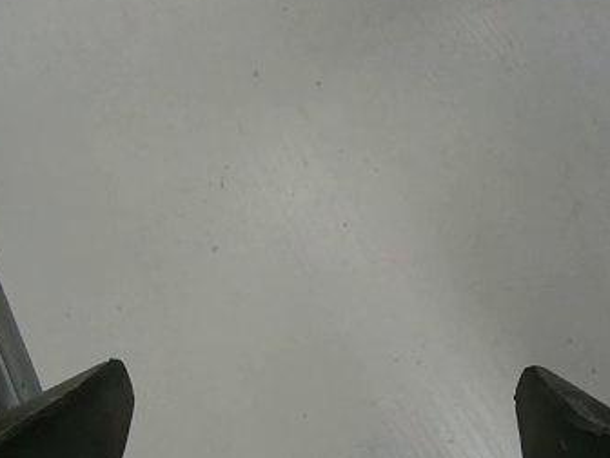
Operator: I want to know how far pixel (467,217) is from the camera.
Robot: 292 mm.
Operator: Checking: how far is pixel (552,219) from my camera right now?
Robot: 274 mm.
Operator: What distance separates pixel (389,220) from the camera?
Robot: 310 mm.
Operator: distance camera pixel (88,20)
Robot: 439 mm.
